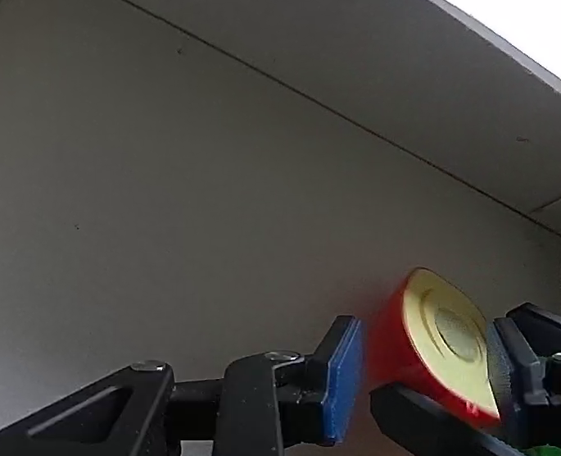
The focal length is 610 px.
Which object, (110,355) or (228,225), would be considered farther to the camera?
(228,225)

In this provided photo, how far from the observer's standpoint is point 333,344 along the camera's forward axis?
0.125 meters

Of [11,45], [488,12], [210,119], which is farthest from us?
[488,12]

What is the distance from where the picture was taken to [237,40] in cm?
21.1

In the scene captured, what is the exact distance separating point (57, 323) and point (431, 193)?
15.3 cm

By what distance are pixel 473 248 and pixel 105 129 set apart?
15.2 cm

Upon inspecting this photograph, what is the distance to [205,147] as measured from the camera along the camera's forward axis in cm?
20.4

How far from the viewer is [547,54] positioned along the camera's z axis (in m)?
0.345

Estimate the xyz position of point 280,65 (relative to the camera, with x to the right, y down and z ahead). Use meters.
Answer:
(-0.001, -0.059, 0.218)

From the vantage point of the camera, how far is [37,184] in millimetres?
173

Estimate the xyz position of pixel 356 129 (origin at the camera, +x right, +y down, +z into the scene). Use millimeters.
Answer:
(30, -38, 237)

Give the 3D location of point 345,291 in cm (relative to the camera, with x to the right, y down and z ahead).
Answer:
(2.2, 2.2, 20.9)

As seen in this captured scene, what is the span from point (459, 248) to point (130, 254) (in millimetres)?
132

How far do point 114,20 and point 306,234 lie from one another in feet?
0.331

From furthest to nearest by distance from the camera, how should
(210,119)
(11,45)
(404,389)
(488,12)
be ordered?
(488,12) → (210,119) → (11,45) → (404,389)

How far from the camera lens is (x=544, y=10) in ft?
1.206

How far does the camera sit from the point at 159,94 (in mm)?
202

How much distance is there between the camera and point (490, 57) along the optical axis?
0.194m

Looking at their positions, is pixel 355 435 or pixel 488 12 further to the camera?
pixel 488 12

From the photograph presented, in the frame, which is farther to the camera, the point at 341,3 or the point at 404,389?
the point at 341,3

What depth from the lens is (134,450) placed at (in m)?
0.075

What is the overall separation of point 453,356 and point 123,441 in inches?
4.77

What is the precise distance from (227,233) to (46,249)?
0.059 m
